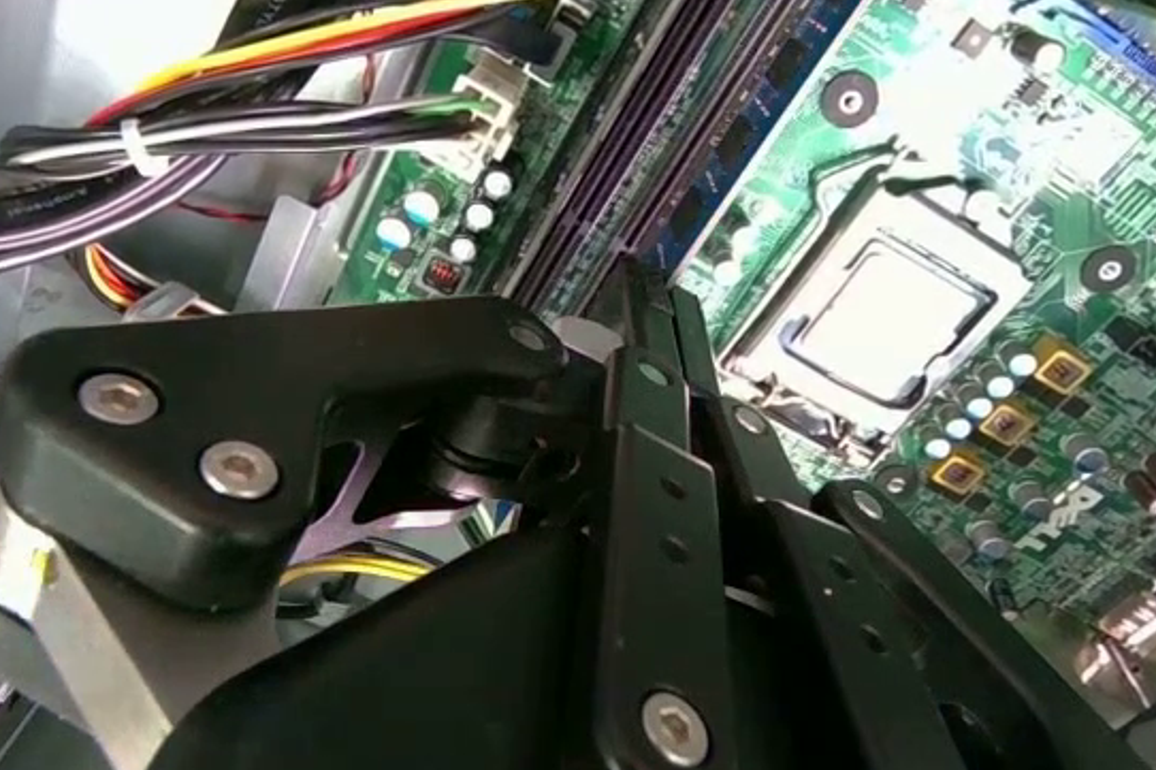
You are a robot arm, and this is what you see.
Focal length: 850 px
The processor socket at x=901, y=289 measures 2.6in across.
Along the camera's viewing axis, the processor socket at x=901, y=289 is 7.7in out.
